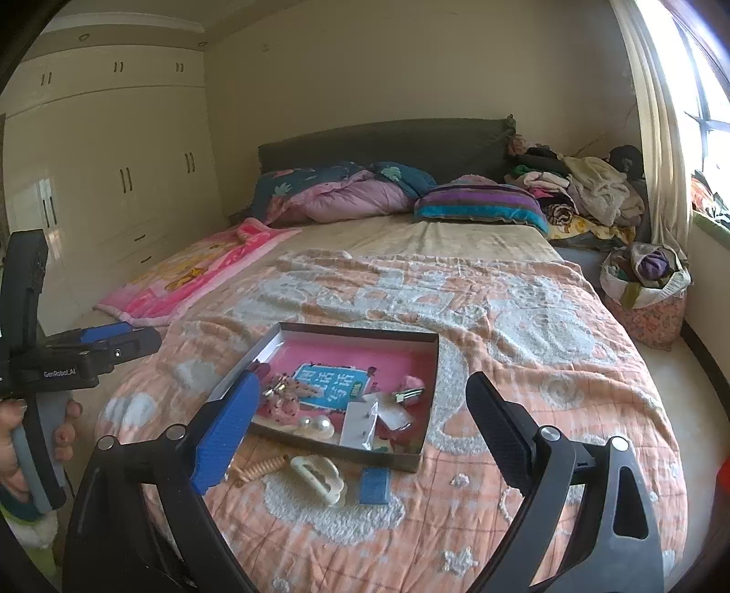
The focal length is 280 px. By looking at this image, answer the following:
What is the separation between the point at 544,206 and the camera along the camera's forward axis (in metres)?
1.28

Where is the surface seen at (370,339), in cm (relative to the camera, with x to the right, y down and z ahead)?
(1.4, 6.8, 47.9)

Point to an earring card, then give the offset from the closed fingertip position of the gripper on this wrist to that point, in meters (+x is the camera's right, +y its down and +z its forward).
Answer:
(358, 427), offset (-0.006, 0.118, 0.186)

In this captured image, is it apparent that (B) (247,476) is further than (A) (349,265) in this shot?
No

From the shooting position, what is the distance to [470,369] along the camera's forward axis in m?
0.40

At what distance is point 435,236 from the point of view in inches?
40.61

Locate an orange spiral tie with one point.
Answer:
[258,468]

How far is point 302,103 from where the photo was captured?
2.05m

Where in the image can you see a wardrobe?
(105, 183)

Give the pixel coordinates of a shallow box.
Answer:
(424, 365)

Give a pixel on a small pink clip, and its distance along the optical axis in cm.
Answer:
(411, 388), 34.7 cm

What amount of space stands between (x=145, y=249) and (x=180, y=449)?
2.65 meters

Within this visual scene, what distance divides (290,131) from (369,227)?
1678mm

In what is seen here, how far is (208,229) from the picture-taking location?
8.534 feet

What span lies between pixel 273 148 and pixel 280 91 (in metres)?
0.62

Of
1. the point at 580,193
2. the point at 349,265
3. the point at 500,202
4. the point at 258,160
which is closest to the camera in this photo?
the point at 349,265

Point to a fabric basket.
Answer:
[643, 292]

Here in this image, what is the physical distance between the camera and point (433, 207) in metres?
1.22

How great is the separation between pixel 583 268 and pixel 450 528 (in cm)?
161.9

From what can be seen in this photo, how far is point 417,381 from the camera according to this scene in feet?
1.16

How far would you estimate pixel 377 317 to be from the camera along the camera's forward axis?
56.5 cm

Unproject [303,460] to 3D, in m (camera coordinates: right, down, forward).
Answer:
(-0.068, 0.185, 0.278)
